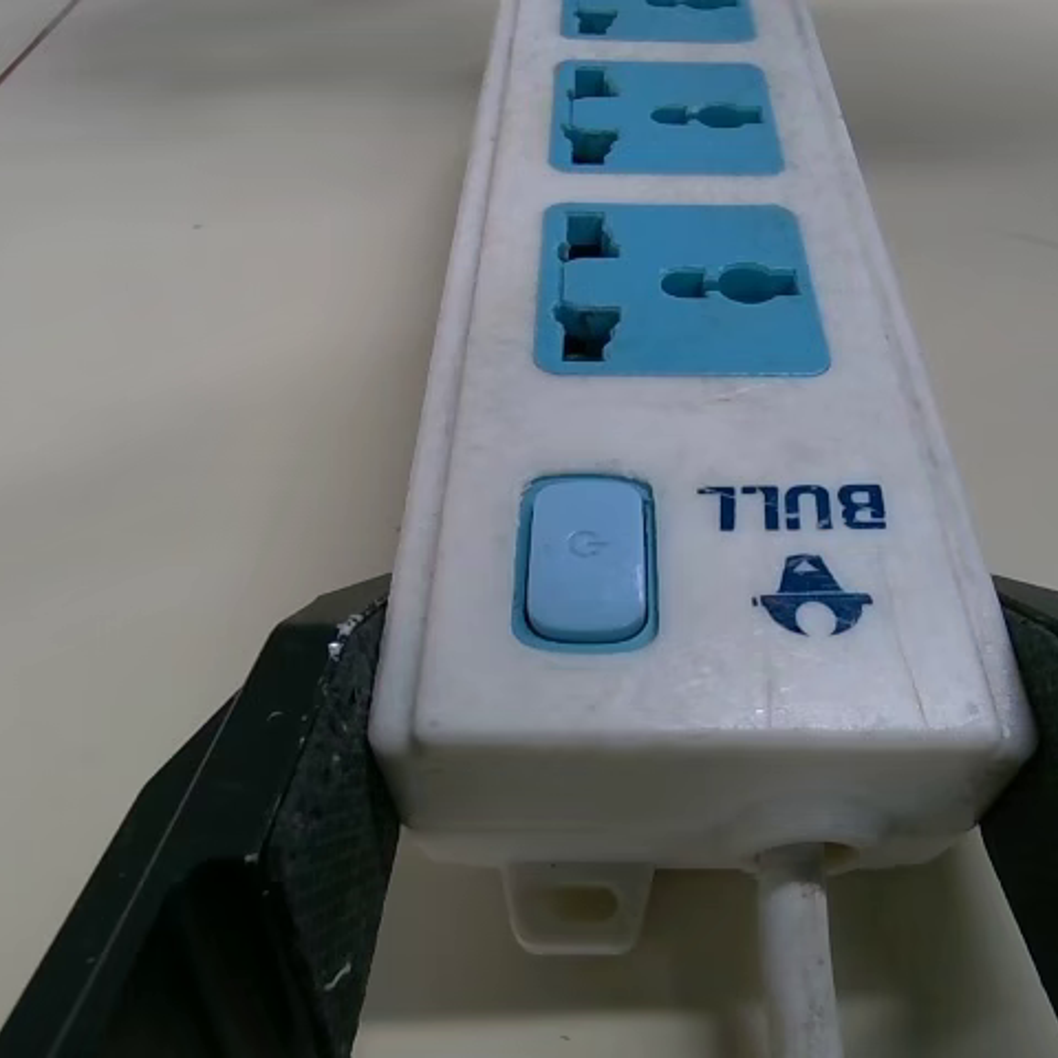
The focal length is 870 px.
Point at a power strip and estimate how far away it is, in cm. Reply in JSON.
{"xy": [695, 633], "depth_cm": 7.5}
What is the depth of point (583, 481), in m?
0.084
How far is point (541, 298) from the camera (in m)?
0.102
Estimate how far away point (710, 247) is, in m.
0.107
